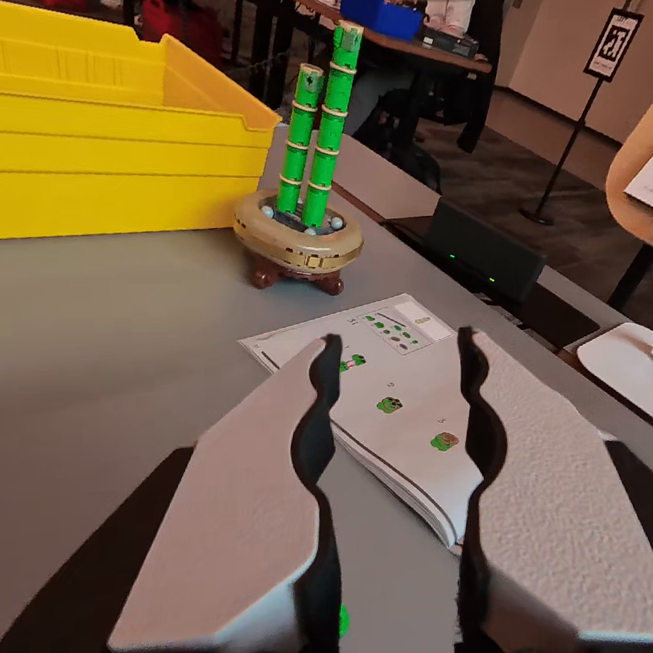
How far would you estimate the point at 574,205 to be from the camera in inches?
144.05

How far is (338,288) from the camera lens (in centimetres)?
43.4

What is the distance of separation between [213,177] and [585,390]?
356mm

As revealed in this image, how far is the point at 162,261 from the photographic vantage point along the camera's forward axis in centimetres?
42.6

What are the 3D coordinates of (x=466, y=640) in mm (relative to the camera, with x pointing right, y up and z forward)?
(65, -145, 213)

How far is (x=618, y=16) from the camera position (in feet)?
8.853

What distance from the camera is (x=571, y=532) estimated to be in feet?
0.224

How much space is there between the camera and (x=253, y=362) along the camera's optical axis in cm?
35.0

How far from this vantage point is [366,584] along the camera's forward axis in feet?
0.757

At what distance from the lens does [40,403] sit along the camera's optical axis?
0.943ft

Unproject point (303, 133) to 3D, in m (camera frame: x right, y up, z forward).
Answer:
(-0.010, 0.133, 0.389)

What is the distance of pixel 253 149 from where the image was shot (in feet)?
1.490

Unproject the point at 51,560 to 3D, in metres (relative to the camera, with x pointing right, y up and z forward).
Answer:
(-0.109, -0.097, 0.220)
